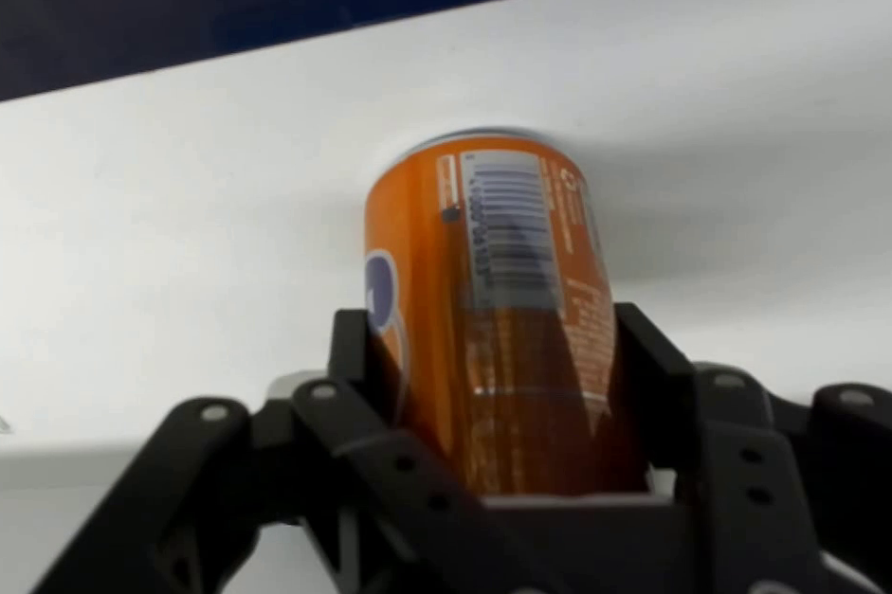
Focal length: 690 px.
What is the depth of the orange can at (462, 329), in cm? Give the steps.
Actual span ≈ 4.9 cm
Edge pixels: (381, 346), (611, 299)
Apparent span = sqrt((611 - 381)^2 + (346 - 299)^2) = 235 px
Distance = focal length * actual span / apparent span = 690 * 4.9 / 235 = 14.4 cm
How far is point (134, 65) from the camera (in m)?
0.152
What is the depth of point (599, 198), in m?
0.183
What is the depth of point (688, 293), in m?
0.226
